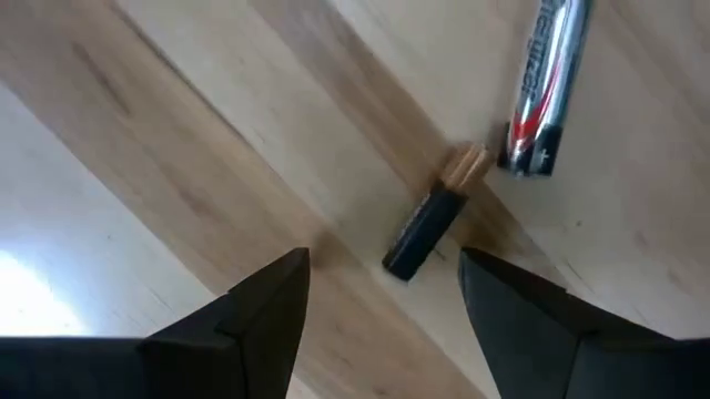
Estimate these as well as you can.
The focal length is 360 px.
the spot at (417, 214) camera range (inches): 4.1
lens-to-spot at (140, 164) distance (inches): 4.4
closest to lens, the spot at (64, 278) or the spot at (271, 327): spot at (271, 327)
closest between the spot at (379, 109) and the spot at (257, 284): spot at (257, 284)
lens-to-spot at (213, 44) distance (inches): 4.1
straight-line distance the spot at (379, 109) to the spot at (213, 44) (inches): 2.0
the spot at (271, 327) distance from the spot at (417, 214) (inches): 2.1
